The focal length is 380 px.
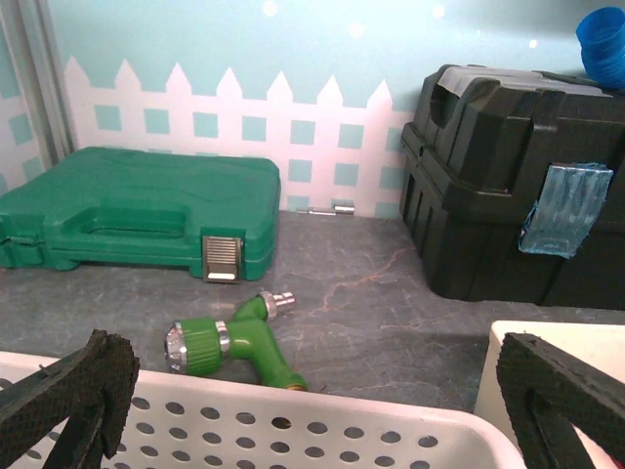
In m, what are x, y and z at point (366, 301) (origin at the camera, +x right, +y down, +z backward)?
(0.043, 0.056, -0.342)

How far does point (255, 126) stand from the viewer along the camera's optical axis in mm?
474

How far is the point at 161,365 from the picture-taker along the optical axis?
0.853 feet

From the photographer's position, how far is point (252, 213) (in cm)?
35.5

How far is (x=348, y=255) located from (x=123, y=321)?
0.22m

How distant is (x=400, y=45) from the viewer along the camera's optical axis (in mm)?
432

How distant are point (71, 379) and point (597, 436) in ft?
0.32

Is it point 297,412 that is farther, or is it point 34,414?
point 297,412

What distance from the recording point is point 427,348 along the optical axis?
0.30 m

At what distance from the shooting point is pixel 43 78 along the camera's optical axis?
431 millimetres

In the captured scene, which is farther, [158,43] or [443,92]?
[158,43]

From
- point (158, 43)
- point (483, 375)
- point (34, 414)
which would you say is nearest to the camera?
point (34, 414)

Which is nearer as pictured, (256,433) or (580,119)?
(256,433)

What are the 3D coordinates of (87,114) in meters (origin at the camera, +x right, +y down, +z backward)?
(-0.287, -0.154, -0.467)

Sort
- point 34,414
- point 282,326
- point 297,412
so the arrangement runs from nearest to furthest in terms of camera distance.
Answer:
point 34,414 < point 297,412 < point 282,326

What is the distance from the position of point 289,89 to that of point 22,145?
0.31m

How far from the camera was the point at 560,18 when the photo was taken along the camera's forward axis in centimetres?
41.8

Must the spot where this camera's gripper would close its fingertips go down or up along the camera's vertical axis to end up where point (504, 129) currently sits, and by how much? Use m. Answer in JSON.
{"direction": "up", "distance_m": 0.111}

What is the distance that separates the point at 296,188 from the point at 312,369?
292mm

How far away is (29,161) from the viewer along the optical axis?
1.420 feet

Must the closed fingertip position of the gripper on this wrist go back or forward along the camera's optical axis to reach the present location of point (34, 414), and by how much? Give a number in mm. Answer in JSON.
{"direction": "back", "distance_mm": 31}

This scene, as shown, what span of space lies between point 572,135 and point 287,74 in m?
0.31

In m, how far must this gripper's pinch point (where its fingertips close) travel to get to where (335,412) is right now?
0.07

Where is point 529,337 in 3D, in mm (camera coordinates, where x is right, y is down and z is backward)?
(48, 22, -86)

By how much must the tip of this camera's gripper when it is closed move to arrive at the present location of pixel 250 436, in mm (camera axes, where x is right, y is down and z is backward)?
(-30, 51, -67)

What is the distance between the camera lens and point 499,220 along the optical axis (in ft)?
0.96

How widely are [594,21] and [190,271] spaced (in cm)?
36.3
